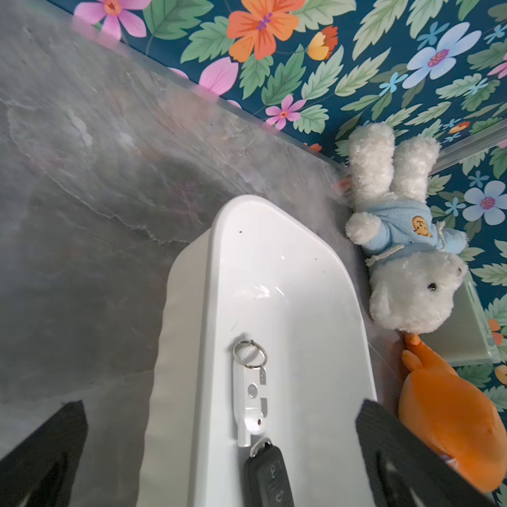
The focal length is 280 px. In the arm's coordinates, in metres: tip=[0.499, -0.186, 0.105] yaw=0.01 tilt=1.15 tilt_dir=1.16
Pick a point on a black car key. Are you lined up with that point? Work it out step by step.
Black car key: at (268, 475)
Where the gripper would land if it went straight down: (121, 420)
Gap right in the picture: about 0.099 m
Gap up in the picture: about -0.030 m
Picture right, in the arm's axes = (cos(yaw), sin(yaw)) = (cos(0.01), sin(0.01)) = (1.000, 0.010)
Picture up, in the arm's axes = (-sin(yaw), cos(yaw)) = (-0.010, 1.000)
Move = gap right * picture right + gap up * picture up = 0.099 * (1.000, 0.010) + (-0.030) * (-0.010, 1.000) = (0.099, -0.029) m
Target = tip + move = (0.499, -0.186) + (0.099, -0.029) = (0.598, -0.215) m
Length of the move = sqrt(0.099^2 + (-0.029)^2) = 0.103 m
Lined up (within 0.02 m)? 0.103 >= 0.02, so no
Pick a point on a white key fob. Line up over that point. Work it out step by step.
White key fob: at (249, 395)
Where the gripper would land if it went straight down: (121, 420)
Gap right in the picture: about 0.093 m
Gap up in the picture: about 0.015 m
Picture right, in the arm's axes = (cos(yaw), sin(yaw)) = (cos(0.01), sin(0.01)) = (1.000, 0.010)
Picture up, in the arm's axes = (-sin(yaw), cos(yaw)) = (-0.010, 1.000)
Move = gap right * picture right + gap up * picture up = 0.093 * (1.000, 0.010) + 0.015 * (-0.010, 1.000) = (0.093, 0.016) m
Target = tip + move = (0.499, -0.186) + (0.093, 0.016) = (0.592, -0.170) m
Length of the move = sqrt(0.093^2 + 0.016^2) = 0.094 m
Already lined up (within 0.02 m)? 0.094 >= 0.02, so no
